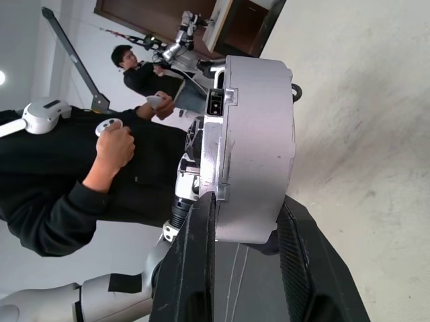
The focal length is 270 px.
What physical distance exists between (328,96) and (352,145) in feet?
0.339

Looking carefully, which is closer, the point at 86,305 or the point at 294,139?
the point at 294,139

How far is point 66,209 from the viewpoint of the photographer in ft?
2.007

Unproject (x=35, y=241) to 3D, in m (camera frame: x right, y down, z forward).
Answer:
(-0.431, 0.198, 0.634)

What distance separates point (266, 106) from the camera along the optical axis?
92 millimetres

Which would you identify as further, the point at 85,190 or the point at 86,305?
the point at 85,190

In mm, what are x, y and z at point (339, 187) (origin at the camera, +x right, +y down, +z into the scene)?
(137, 29, 284)

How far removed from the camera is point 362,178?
25.6cm

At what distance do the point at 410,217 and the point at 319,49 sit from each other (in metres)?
0.311

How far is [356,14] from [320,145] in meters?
0.187

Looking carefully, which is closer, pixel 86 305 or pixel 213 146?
pixel 213 146

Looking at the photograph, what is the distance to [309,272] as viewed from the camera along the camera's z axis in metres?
0.066

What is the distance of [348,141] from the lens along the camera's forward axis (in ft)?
0.960

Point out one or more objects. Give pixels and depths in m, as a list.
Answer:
- housing [257,161]: 0.089 m

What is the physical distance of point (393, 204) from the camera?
21.8 cm

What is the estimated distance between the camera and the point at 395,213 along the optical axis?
0.700ft

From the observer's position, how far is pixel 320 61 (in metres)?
0.406

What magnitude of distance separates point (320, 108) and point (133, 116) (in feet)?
2.109
